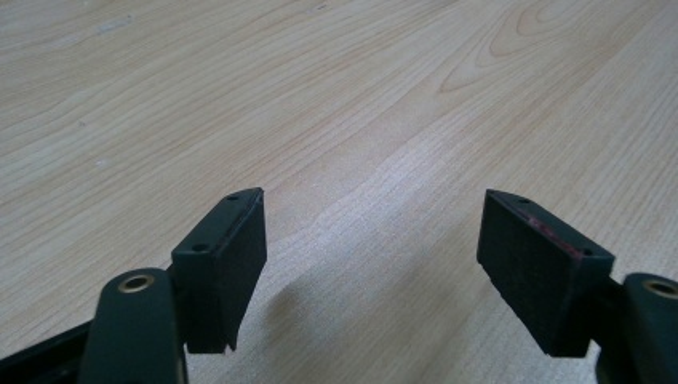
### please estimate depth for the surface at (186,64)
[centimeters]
19.3 cm.

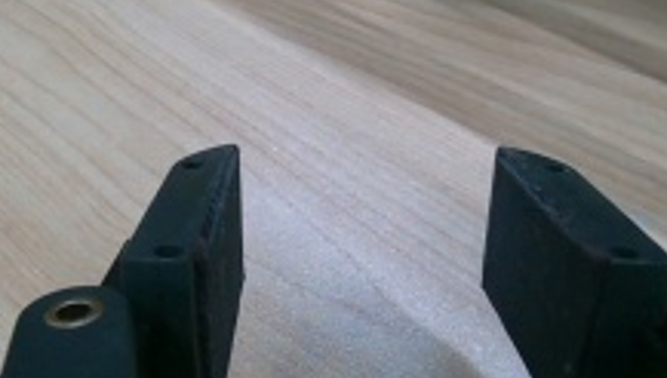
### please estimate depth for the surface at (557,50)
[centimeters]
16.7 cm.

